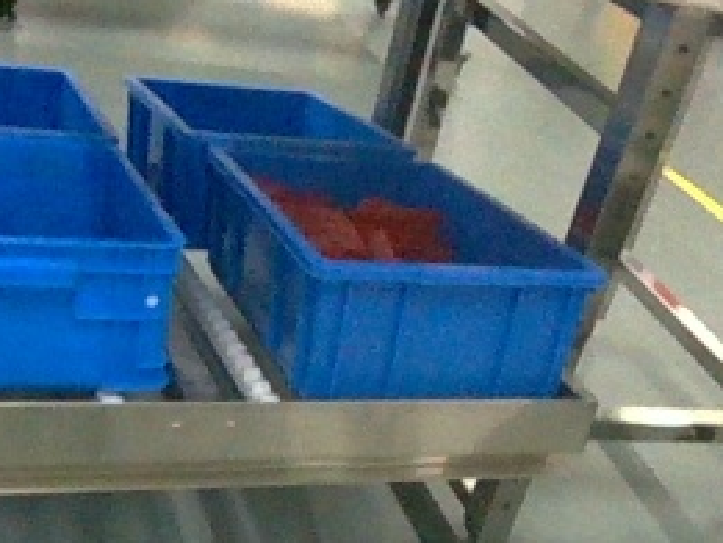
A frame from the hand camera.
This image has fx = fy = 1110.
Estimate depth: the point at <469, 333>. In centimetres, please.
122.7 centimetres
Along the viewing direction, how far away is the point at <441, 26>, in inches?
72.0 inches
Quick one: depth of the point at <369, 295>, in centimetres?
116.3 centimetres
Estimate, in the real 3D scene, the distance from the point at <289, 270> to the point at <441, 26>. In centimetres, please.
74.7 centimetres
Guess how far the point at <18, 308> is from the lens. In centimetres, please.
105.5 centimetres
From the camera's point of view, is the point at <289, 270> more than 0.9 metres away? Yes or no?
yes
